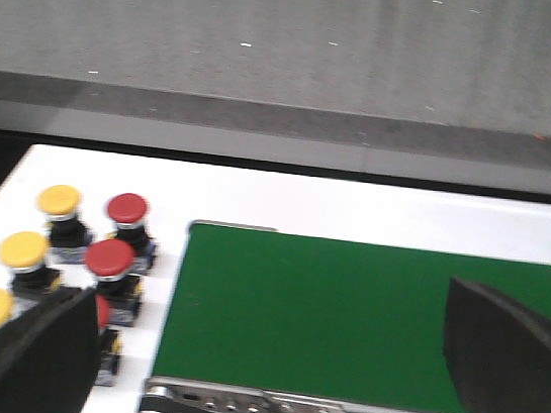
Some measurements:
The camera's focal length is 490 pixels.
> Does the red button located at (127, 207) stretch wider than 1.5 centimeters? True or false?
true
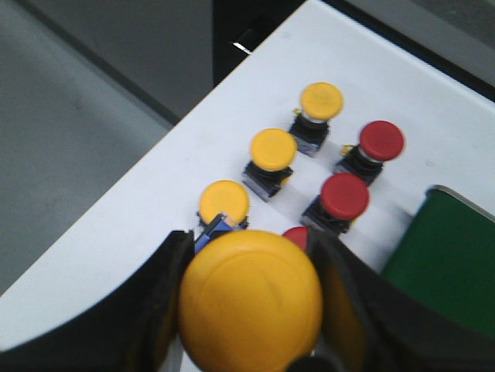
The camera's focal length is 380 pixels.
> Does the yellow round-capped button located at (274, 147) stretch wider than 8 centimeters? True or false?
false
